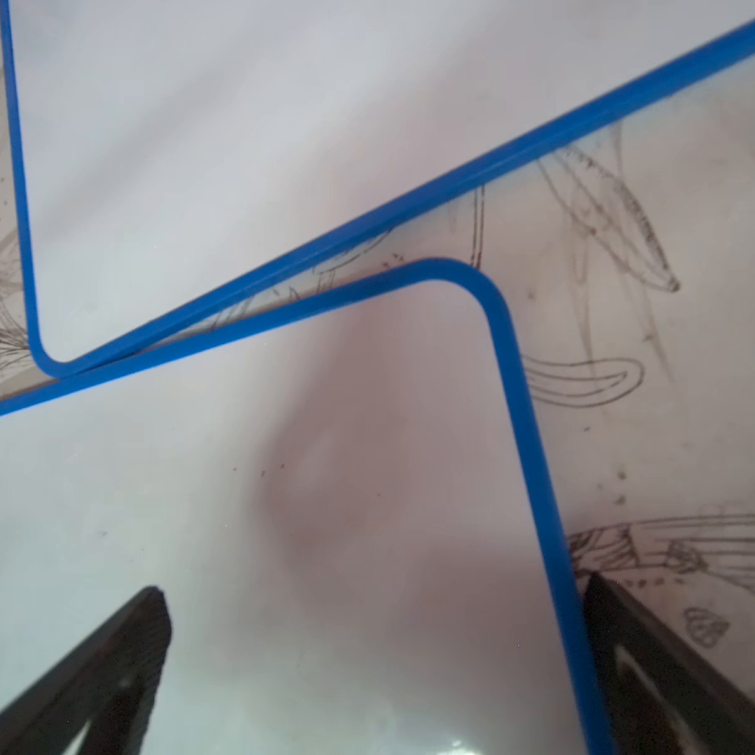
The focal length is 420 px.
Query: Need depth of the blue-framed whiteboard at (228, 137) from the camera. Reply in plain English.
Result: Looking through the camera, the blue-framed whiteboard at (228, 137) is about 15.2 centimeters away.
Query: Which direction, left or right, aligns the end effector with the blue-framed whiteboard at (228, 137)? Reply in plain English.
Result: To center on the blue-framed whiteboard at (228, 137), the arm must translate left.
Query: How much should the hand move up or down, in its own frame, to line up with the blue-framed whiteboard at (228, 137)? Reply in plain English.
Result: To bring the jaws onto the blue-framed whiteboard at (228, 137) vertically in the wrist view, the gripper should travel 9.0 centimeters up.
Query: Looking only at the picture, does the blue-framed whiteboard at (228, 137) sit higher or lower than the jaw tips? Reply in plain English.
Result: The blue-framed whiteboard at (228, 137) is higher in the picture.
